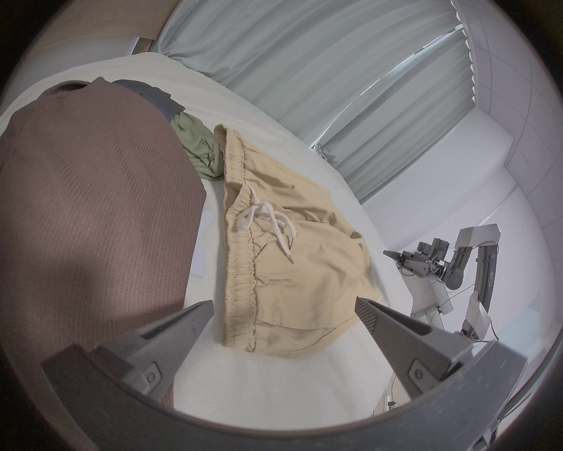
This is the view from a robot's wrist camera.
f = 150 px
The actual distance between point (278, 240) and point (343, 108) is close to 139.6cm.
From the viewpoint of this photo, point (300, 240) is 24.8cm away.
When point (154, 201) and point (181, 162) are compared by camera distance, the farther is point (181, 162).
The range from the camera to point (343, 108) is 101.9cm.
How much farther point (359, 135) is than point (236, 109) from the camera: 73.4cm.
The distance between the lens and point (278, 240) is 20.1cm.
